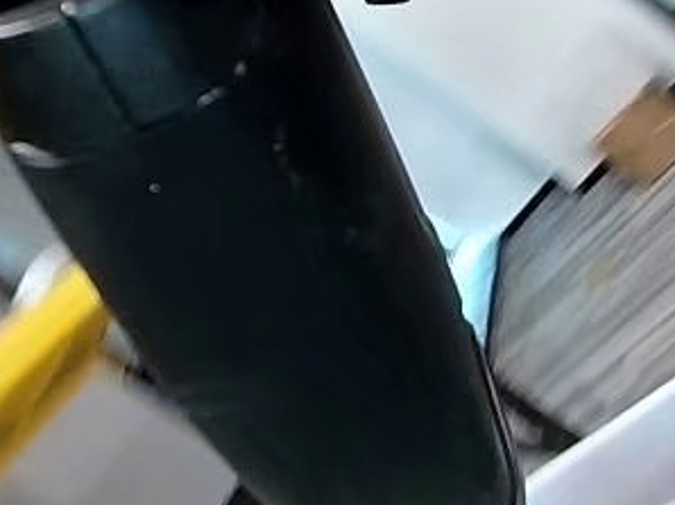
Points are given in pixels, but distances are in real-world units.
straight-line distance the spot at pixel (x=442, y=268) to the spot at pixel (x=639, y=426) - 47.5 centimetres
depth at the spot at pixel (x=234, y=397) - 8.1 centimetres
farther one between the spot at pixel (x=639, y=426) and the spot at pixel (x=442, y=268) - the spot at pixel (x=639, y=426)
distant one of the spot at pixel (x=284, y=415), the spot at pixel (x=594, y=451) - the spot at pixel (x=594, y=451)
camera depth of the spot at pixel (x=229, y=361) - 7.7 centimetres
the spot at pixel (x=229, y=361)–the spot at pixel (x=284, y=415) distance - 1.1 centimetres
the spot at pixel (x=413, y=417) z-depth - 8.7 centimetres
